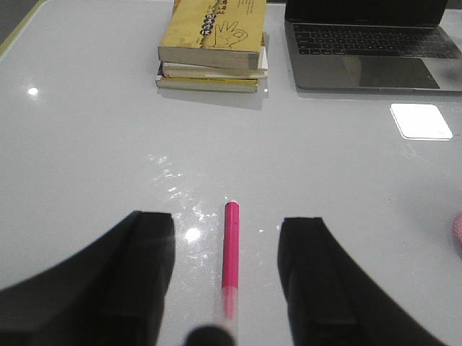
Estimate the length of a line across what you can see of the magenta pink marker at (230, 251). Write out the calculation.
Real span ≈ 12.5 cm
Endpoints: (228, 330), (232, 201)
Span in pixels = √((232 - 228)² + (330 - 201)²) = 129 px
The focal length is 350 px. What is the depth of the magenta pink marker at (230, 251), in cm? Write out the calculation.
Depth = focal length · real span / span in pixels = 350 · 12.5 / 129 = 33.9 cm
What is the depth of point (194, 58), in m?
0.512
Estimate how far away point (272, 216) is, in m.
0.392
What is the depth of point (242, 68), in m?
0.517
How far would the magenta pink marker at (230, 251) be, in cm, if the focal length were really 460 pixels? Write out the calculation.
Depth = focal length · real span / span in pixels = 460 · 12.5 / 129 = 44.6 cm
